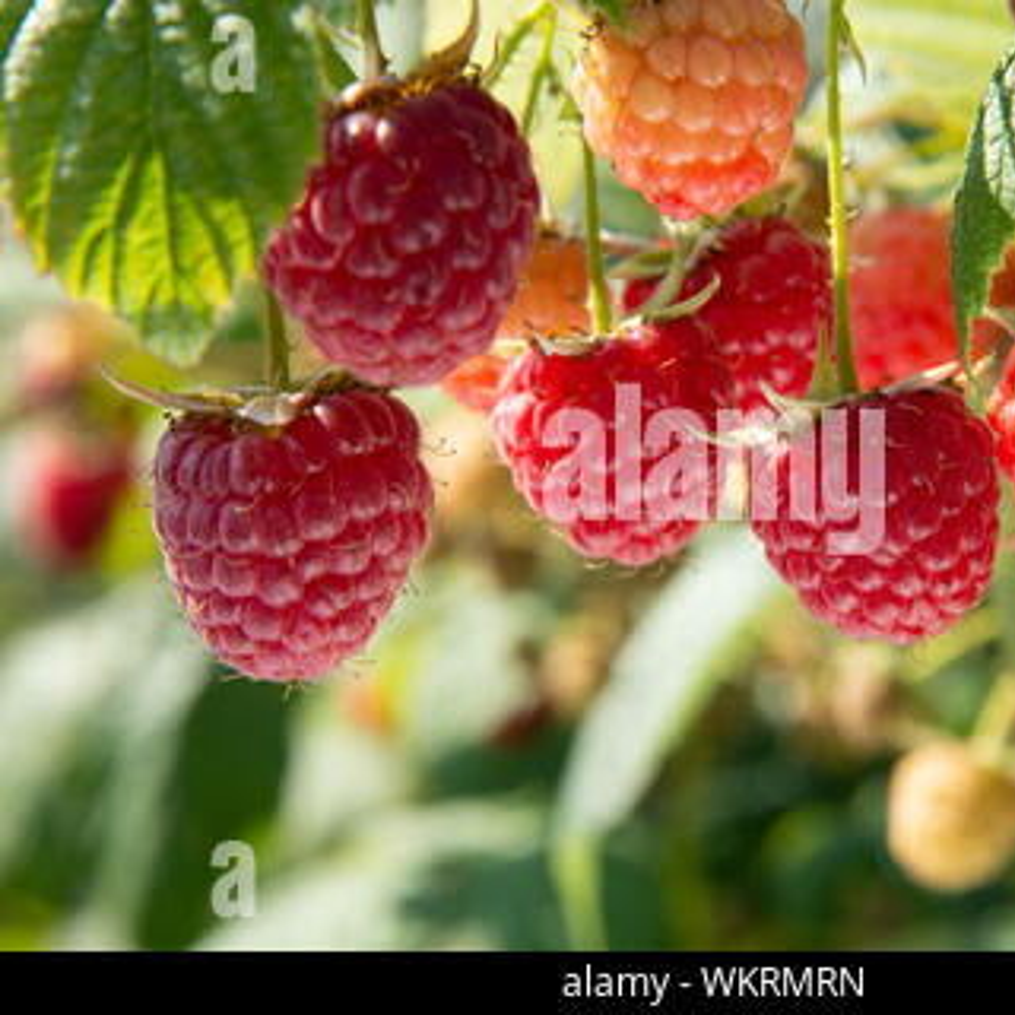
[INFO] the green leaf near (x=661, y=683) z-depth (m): 0.272
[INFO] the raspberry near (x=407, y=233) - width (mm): 22
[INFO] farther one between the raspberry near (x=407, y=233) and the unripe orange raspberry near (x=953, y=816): unripe orange raspberry
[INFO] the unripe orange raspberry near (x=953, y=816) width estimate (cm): 1.6
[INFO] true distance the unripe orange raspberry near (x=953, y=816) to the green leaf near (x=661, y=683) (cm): 3.9
